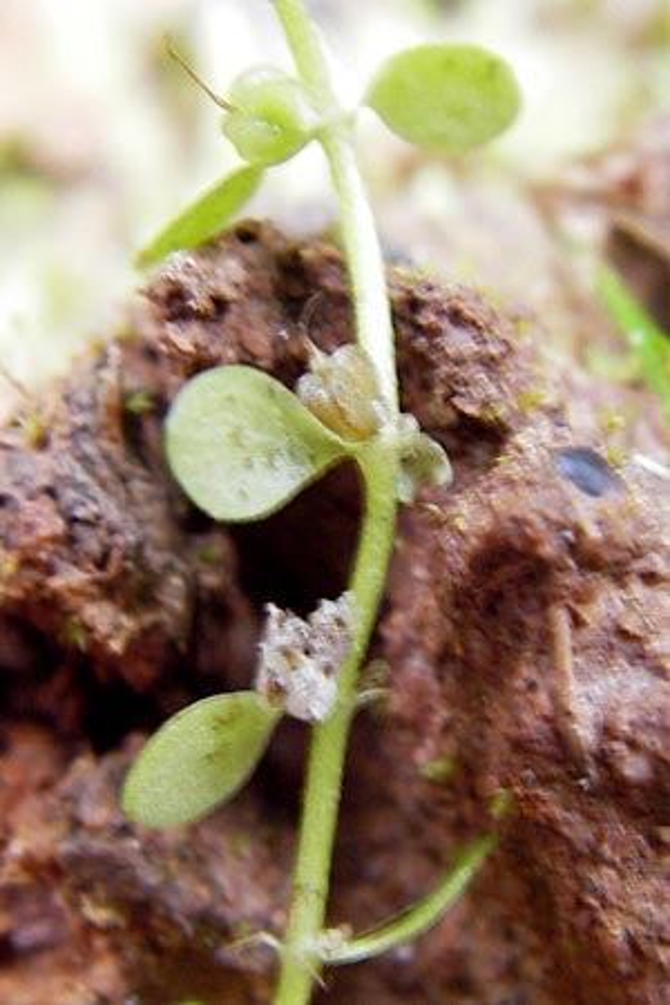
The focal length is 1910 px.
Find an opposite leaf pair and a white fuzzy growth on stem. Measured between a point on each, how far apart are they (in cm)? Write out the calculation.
Opposite leaf pair: at (293, 121), depth: about 5.4 cm
White fuzzy growth on stem: at (304, 657), depth: about 5.0 cm
Gap across the image: about 1.5 cm
Depth gap = 5.4 - 5.0 = 0.4 cm
Straight-line distance = sqrt(gap across the image^2 + depth gap^2) = sqrt(1.5^2 + 0.4^2) = 1.6 cm
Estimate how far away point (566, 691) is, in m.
0.050
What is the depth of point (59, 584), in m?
0.055
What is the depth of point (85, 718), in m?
0.059
